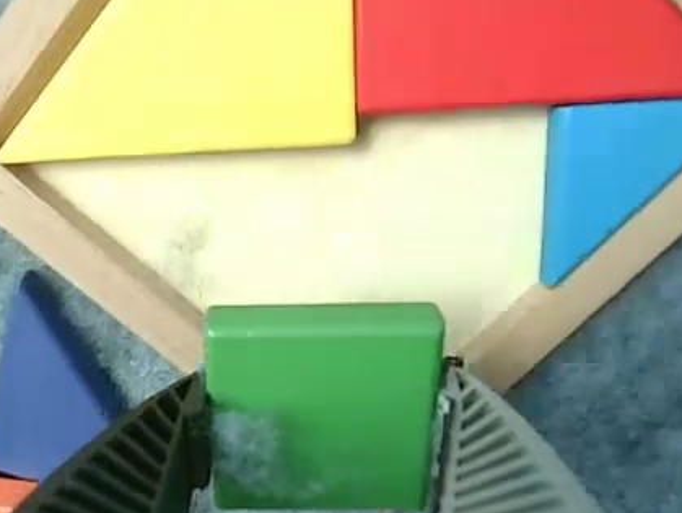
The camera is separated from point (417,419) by 0.121 m.
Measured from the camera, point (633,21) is 0.133 m away.
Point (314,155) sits 0.144 m from the camera.
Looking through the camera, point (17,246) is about 0.149 m away.
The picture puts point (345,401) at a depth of 0.119 m.
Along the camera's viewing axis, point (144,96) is 0.133 m out.
